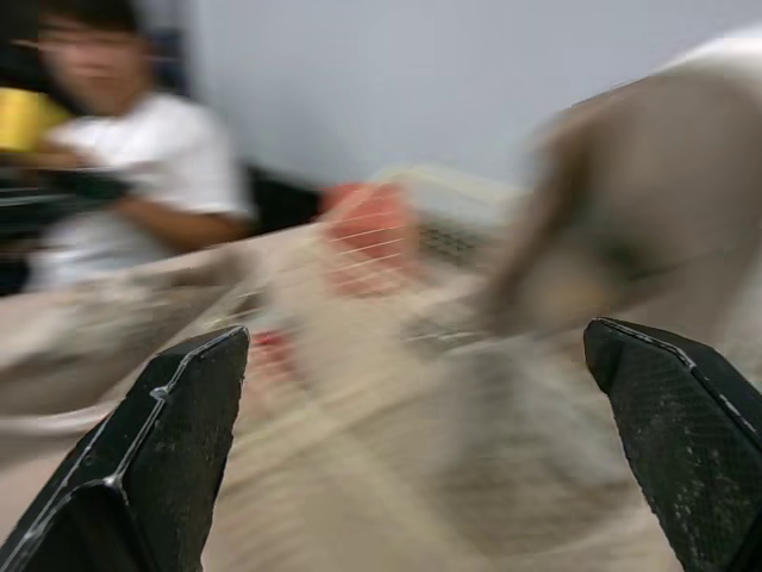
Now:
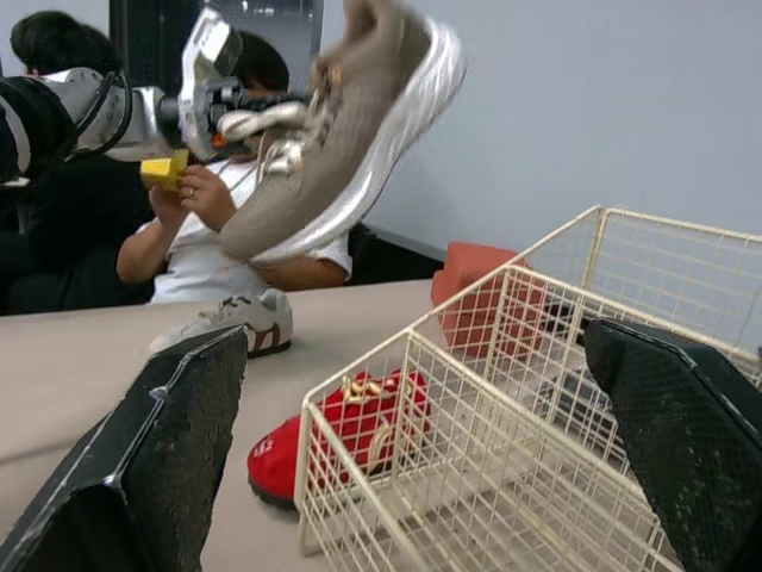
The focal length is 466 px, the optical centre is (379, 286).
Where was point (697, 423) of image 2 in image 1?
on the gripper
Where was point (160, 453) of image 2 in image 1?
on the gripper
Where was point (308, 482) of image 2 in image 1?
hidden
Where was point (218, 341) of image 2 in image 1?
on the gripper
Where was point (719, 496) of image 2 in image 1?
on the gripper
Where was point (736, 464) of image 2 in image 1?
on the gripper
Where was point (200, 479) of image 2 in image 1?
on the gripper
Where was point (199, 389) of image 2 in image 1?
on the gripper
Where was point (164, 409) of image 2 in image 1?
on the gripper
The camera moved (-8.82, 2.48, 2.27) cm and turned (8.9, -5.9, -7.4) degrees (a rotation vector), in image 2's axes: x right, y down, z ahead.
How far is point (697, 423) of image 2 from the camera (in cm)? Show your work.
In image 1: it moves with the camera, so can't triangulate
Estimated depth ≈ 6.7 cm
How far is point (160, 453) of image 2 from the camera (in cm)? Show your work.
In image 1: it moves with the camera, so can't triangulate
Estimated depth ≈ 6.2 cm
